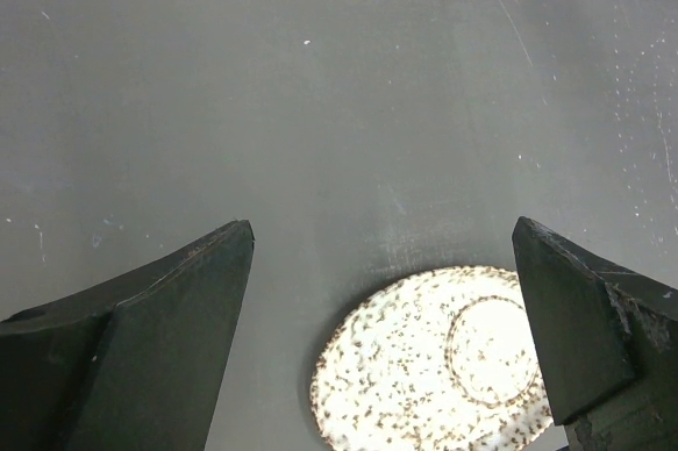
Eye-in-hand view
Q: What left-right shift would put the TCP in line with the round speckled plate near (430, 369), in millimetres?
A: Right: 30 millimetres.
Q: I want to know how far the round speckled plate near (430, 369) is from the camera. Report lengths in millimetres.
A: Around 266 millimetres.
